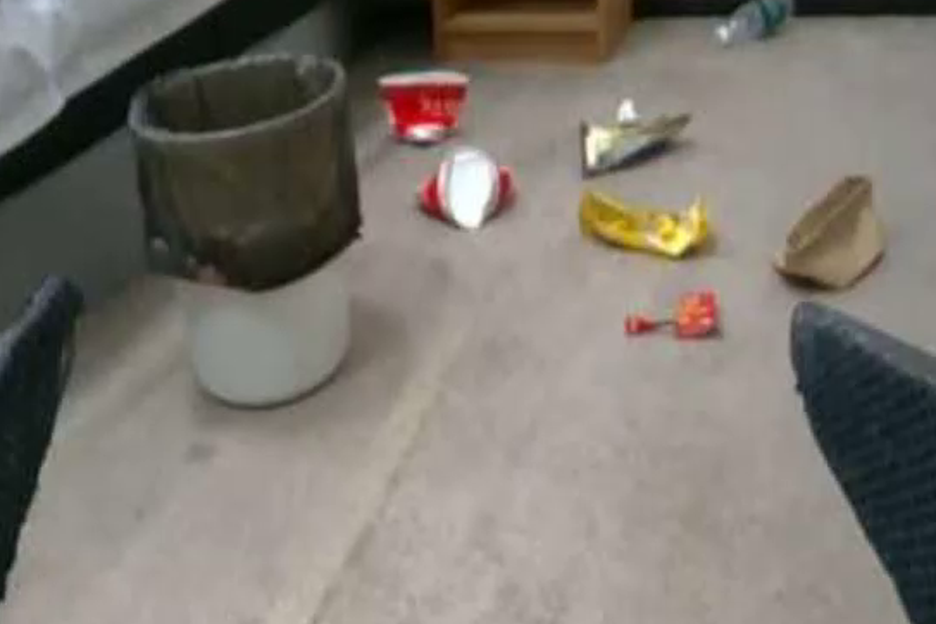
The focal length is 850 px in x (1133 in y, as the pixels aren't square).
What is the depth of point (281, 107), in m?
1.056
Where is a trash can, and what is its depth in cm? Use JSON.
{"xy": [249, 185], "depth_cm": 87.2}
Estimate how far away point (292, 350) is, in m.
0.962
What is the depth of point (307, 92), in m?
1.021
